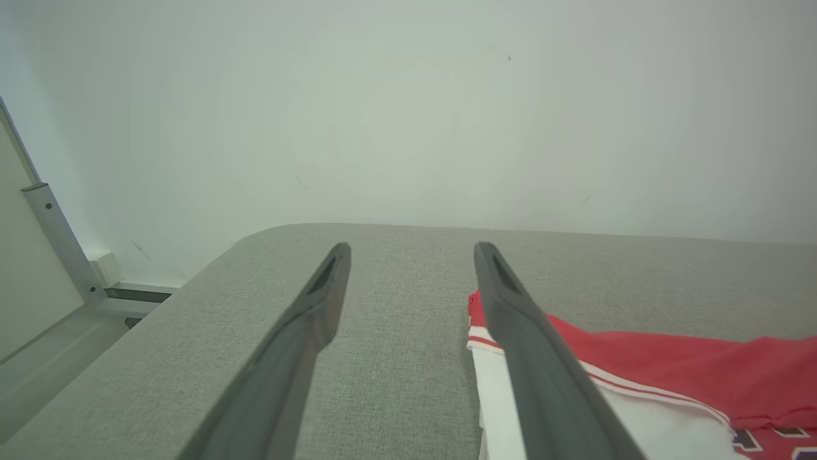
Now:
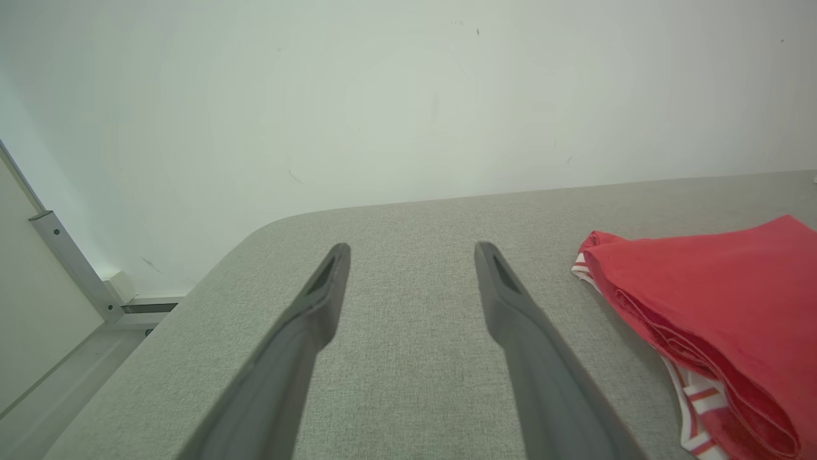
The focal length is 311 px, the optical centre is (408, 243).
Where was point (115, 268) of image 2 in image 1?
[104, 249]
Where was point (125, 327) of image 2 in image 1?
[106, 312]
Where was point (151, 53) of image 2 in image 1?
[169, 36]
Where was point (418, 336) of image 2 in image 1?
[410, 396]
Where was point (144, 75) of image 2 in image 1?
[159, 57]
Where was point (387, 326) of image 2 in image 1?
[376, 377]
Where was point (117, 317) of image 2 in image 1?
[98, 300]
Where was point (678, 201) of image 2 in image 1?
[704, 264]
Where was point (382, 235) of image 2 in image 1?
[383, 261]
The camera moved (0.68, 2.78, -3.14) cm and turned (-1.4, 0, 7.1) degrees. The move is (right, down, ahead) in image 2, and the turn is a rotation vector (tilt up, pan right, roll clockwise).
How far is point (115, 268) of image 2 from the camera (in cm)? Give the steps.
Match in image 1: (104, 249)
Lens distortion: too large to triangulate
Estimated depth ~ 84.4 cm
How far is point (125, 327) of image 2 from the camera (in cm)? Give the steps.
Match in image 1: (106, 312)
Lens distortion: too large to triangulate
Estimated depth ~ 80.4 cm
